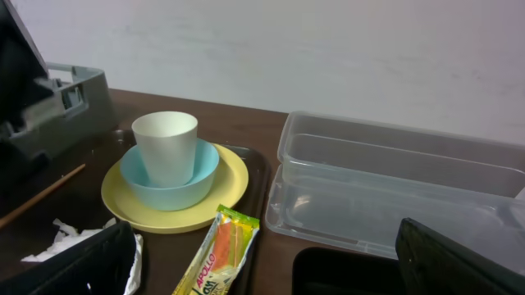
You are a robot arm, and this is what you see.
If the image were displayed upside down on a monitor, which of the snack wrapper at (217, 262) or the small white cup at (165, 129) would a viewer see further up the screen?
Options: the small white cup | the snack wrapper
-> the snack wrapper
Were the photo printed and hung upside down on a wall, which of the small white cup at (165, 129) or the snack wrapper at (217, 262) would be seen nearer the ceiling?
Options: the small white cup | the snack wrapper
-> the snack wrapper
